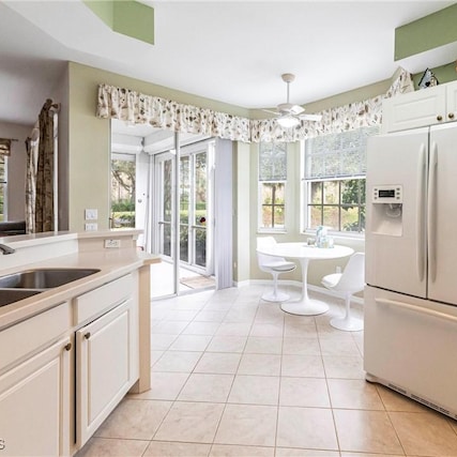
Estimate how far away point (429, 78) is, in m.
2.428
